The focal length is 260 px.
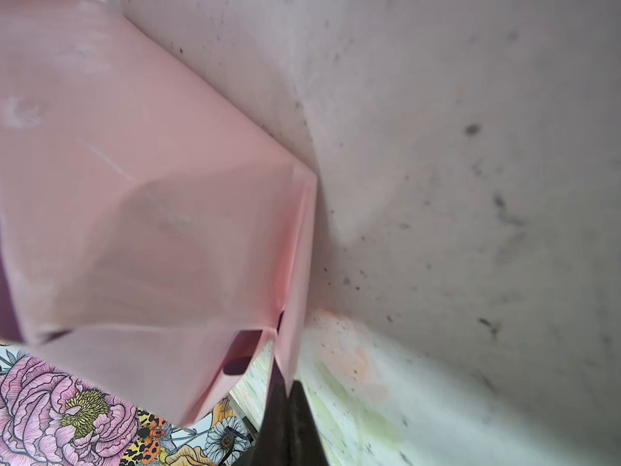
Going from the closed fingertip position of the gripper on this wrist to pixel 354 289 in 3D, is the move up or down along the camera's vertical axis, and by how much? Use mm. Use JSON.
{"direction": "up", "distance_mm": 36}

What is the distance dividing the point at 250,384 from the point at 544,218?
1.213ft

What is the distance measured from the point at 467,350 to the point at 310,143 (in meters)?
0.067

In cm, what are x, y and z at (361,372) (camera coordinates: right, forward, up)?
(2.1, 11.2, -5.7)

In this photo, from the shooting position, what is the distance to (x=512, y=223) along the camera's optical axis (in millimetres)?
52

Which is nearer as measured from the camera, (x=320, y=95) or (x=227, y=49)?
(x=320, y=95)

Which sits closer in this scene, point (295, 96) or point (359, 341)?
point (295, 96)

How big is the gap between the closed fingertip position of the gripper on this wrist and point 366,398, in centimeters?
4.5

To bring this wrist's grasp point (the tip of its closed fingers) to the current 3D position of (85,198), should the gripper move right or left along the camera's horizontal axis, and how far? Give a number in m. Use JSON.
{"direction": "left", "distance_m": 0.037}

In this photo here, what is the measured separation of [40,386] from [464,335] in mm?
854

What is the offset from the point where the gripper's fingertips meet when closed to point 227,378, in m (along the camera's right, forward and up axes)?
(-0.029, 0.023, -0.007)

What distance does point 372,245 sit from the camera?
0.257 ft

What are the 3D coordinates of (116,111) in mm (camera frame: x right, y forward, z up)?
(-53, 67, 31)

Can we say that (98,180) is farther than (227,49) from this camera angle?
No

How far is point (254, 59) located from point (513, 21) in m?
0.067

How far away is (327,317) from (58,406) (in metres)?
0.803

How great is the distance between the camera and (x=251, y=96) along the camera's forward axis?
0.091 meters

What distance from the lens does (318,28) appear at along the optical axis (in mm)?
65

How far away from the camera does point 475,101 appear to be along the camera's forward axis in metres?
0.049

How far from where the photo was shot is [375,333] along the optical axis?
0.311 feet

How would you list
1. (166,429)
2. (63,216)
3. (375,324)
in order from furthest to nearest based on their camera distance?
(166,429) → (375,324) → (63,216)

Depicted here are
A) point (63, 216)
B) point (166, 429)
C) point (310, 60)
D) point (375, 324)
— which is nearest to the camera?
point (63, 216)

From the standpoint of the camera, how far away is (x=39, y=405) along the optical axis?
518mm

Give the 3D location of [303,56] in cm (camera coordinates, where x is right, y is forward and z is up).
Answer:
(-0.2, 7.0, 4.3)

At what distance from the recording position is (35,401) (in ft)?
1.690

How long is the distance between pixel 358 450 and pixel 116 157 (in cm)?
17.3

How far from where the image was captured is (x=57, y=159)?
55 millimetres
